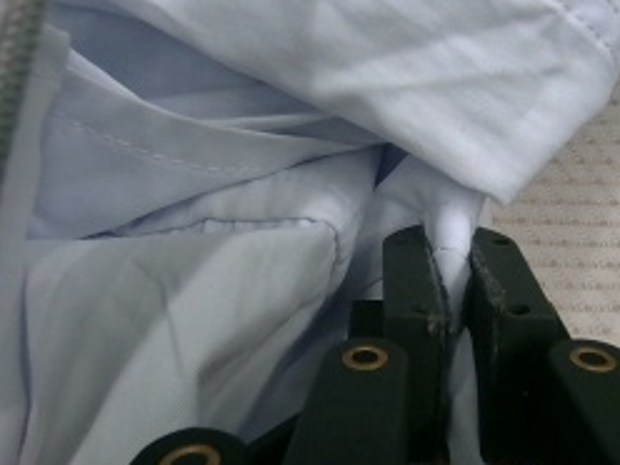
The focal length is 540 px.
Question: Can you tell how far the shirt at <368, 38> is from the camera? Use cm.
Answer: About 10 centimeters.

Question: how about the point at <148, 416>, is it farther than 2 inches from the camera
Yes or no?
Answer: Yes.

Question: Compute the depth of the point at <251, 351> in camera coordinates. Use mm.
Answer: About 117 millimeters.

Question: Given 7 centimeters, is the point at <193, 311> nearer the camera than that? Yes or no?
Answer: No.

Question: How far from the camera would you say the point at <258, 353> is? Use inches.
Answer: About 5 inches.

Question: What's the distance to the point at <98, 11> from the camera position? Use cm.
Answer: About 13 centimeters.

